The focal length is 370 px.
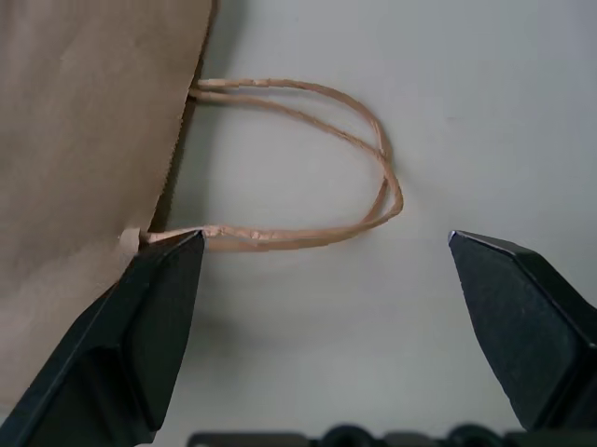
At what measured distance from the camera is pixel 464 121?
0.138 meters

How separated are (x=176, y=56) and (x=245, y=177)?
2.16 inches

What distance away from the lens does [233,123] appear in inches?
5.54

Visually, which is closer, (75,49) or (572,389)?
(572,389)

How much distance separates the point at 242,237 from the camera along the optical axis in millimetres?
121

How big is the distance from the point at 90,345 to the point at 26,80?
0.114 meters

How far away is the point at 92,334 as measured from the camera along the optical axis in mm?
61

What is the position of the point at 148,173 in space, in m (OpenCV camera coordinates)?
(-0.052, -0.018, 0.127)

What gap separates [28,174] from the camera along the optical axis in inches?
4.56

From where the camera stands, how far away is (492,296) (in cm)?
8.4

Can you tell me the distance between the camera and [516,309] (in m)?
0.075

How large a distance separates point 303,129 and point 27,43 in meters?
0.103

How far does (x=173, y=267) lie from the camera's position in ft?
0.255

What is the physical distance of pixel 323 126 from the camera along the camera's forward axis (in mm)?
139

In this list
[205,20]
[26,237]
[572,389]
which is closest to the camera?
[572,389]

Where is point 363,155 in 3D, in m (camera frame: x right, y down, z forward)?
(0.024, -0.026, 0.137)

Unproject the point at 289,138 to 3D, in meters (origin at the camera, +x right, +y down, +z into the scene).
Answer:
(-0.003, -0.033, 0.139)

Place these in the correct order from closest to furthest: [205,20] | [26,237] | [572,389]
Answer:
[572,389], [26,237], [205,20]

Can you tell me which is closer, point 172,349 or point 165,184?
point 172,349

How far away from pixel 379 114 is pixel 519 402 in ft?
0.338

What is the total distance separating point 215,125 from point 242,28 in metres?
0.045

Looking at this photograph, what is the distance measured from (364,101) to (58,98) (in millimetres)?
109

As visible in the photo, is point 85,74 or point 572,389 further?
point 85,74
